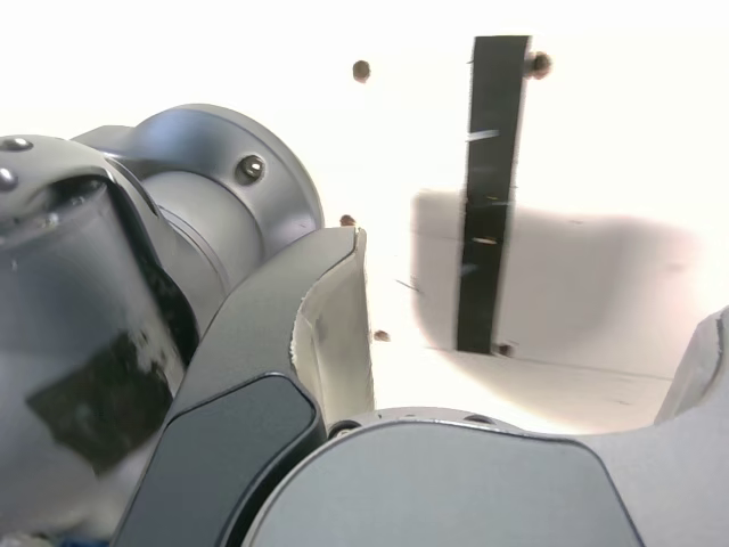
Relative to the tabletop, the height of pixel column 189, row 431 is 146 mm.
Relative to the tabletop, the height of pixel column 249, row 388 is 137 mm.
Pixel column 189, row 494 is 154 mm above the tabletop.
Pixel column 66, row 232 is 102 mm above the tabletop.
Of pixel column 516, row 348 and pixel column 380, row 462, pixel column 380, row 462 is higher.
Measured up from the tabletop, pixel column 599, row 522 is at 150 mm.
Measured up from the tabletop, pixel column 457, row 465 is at 146 mm.
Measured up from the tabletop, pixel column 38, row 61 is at 0 mm.
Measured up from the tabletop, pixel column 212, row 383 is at 136 mm.
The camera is 179 mm above the tabletop.
